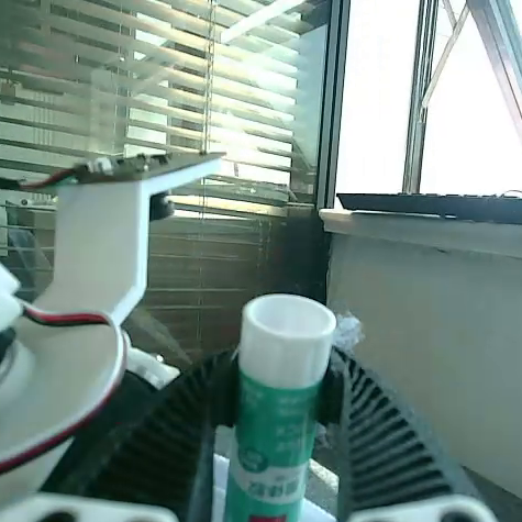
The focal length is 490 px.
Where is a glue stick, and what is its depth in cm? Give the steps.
Position in the image: (274, 440)
Opposite edges: (237, 408), (315, 419)
Span in pixels = √((315 − 237)² + (419 − 408)²) = 79 px
Actual span ≈ 1.8 cm
Distance = focal length × actual span / span in pixels = 490 × 1.8 / 79 = 11.2 cm
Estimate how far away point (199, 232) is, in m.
0.674
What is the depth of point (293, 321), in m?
0.114
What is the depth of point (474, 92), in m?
0.896
